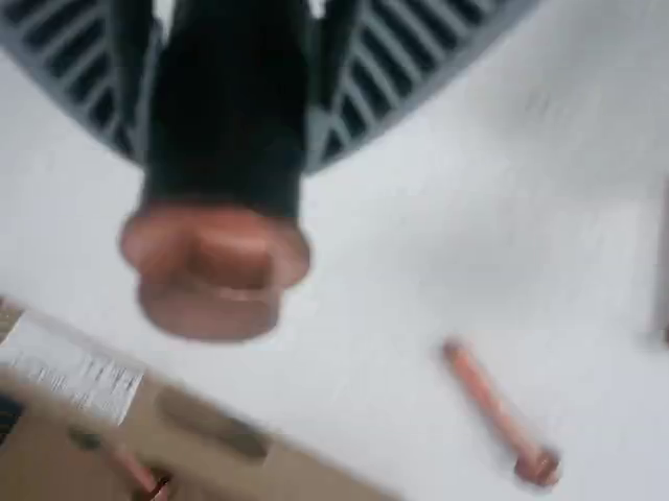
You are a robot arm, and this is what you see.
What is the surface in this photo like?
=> It is a plain white surface.
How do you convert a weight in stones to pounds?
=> Multiply the number of stones by 14 to get pounds.
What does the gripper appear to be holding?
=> A black cylindrical object with a copper-coloured end
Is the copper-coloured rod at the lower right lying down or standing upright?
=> Lying down
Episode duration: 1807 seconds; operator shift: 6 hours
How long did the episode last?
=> 1807 seconds
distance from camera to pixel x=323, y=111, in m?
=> Looks like 0.114 m.
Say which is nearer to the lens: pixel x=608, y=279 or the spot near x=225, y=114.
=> The nearer one is the spot near x=225, y=114.
